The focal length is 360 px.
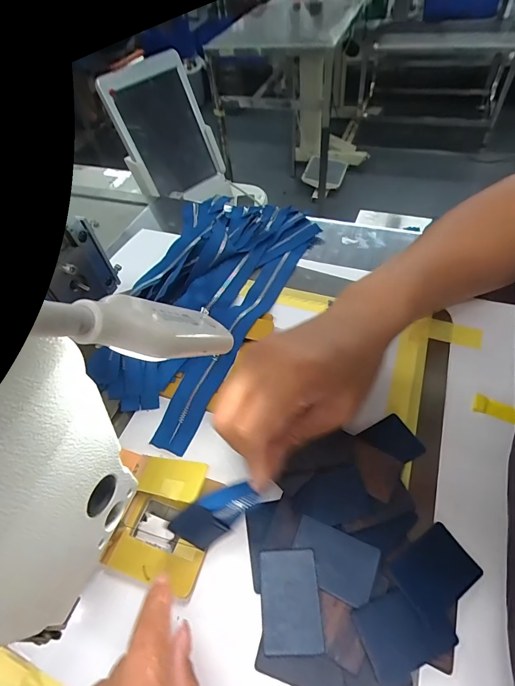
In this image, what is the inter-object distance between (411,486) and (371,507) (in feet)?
0.111

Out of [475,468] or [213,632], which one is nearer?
[213,632]

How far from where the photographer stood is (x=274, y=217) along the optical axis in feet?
1.503

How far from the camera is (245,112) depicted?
1942 mm

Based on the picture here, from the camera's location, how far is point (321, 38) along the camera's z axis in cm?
214.8

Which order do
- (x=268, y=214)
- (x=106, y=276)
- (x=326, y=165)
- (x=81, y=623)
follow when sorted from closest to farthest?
(x=81, y=623), (x=106, y=276), (x=268, y=214), (x=326, y=165)

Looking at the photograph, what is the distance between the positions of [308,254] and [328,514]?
0.913 feet

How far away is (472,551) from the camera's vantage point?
9.44 inches

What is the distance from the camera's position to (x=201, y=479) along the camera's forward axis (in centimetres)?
22.2

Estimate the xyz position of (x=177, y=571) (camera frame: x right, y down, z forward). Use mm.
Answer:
(-51, 145, 227)

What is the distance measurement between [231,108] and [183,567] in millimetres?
2235

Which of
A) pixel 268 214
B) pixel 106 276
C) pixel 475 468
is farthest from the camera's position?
pixel 268 214

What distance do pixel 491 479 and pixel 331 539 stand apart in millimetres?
130

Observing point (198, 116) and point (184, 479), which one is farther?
point (198, 116)

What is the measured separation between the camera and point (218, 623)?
0.725 ft

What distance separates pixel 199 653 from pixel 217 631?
0.046ft

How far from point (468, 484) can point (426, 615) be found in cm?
9.7

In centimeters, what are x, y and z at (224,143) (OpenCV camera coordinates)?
(-17.8, -106.7, 190.7)

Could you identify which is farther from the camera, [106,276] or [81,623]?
[106,276]

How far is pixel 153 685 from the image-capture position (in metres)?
0.141

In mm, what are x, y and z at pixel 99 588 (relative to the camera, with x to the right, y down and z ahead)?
(-101, 158, 230)

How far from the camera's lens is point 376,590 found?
21.3cm

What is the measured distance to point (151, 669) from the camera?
0.145 meters
